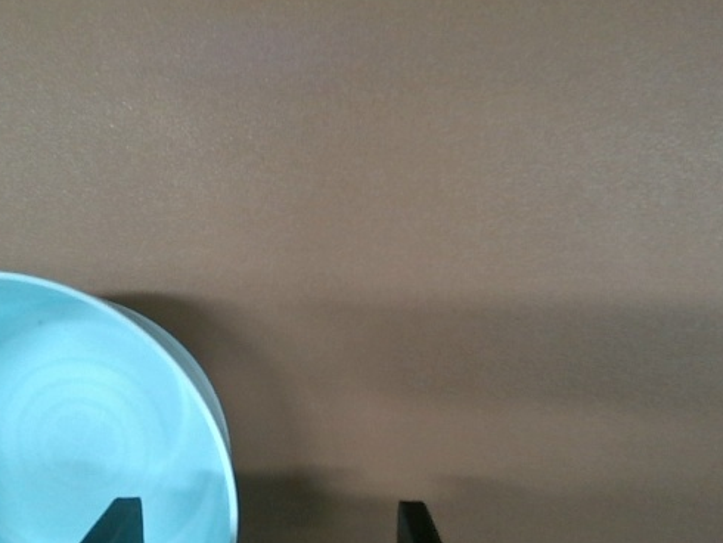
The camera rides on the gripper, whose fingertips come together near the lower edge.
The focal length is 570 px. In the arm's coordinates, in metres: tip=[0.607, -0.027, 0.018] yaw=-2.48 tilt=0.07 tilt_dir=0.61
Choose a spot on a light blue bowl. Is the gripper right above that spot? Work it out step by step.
Light blue bowl: pixel (8, 402)
Going straight down, the gripper lands at: (282, 493)
Gap right in the image ≈ -0.088 m
Gap up in the image ≈ 0.032 m
Image right, in the arm's axes = (cos(yaw), sin(yaw)) = (cos(-2.48), sin(-2.48)) = (-0.789, -0.614)
Image up, in the arm's axes = (-sin(yaw), cos(yaw)) = (0.614, -0.789)
Move = gap right · image right + gap up · image up = -0.088 · (-0.789, -0.614) + 0.032 · (0.614, -0.789) = (0.089, 0.029) m
Target = tip + move = (0.607, -0.027) + (0.089, 0.029) = (0.696, 0.002) m
Distance to move = √(0.089² + 0.029²) = 0.094 m
Lined up (within 0.02 m)? 0.094 ≥ 0.02, so no
